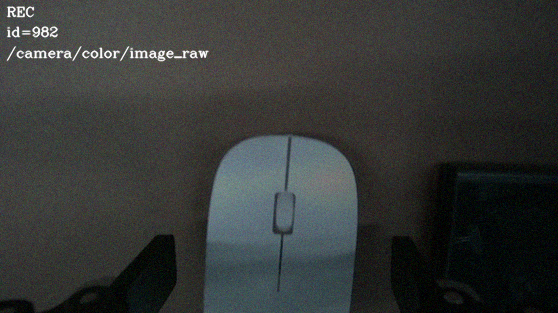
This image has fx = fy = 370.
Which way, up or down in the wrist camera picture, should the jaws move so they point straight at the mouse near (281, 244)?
Up.
